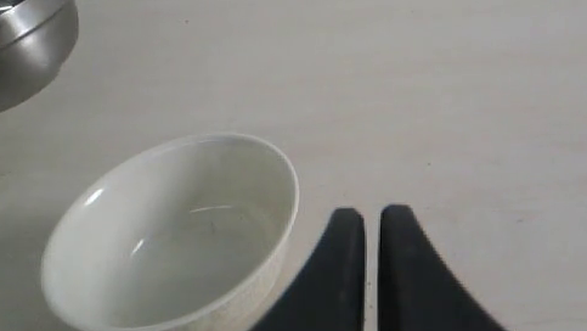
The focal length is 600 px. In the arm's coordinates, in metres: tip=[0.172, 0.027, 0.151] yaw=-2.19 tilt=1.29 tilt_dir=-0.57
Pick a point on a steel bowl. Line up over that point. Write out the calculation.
Steel bowl: pixel (16, 40)
Going straight down, the gripper lands: below the picture
Gap right in the picture ≈ -0.192 m
Gap up in the picture ≈ 0.192 m
Picture right, in the arm's axes = (cos(yaw), sin(yaw)) = (cos(-2.19), sin(-2.19)) = (-0.580, -0.814)
Picture up, in the arm's axes = (-sin(yaw), cos(yaw)) = (0.814, -0.580)
Move = gap right × picture right + gap up × picture up = -0.192 × (-0.580, -0.814) + 0.192 × (0.814, -0.580) = (0.268, 0.045) m
New position = tip + move = (0.172, 0.027) + (0.268, 0.045) = (0.440, 0.072) m
Distance to move = √(0.268² + 0.045²) = 0.272 m
Lined up to begin with (within 0.02 m)? 0.272 ≥ 0.02, so no
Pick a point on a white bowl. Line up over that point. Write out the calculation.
White bowl: pixel (170, 247)
Going straight down, the gripper lands: below the picture
Gap right in the picture ≈ -0.141 m
Gap up in the picture ≈ 0.148 m
Picture right, in the arm's axes = (cos(yaw), sin(yaw)) = (cos(-2.19), sin(-2.19)) = (-0.580, -0.814)
Picture up, in the arm's axes = (-sin(yaw), cos(yaw)) = (0.814, -0.580)
Move = gap right × picture right + gap up × picture up = -0.141 × (-0.580, -0.814) + 0.148 × (0.814, -0.580) = (0.202, 0.029) m
New position = tip + move = (0.172, 0.027) + (0.202, 0.029) = (0.374, 0.056) m
Distance to move = √(0.202² + 0.029²) = 0.204 m
Lined up to begin with (within 0.02 m)? 0.204 ≥ 0.02, so no
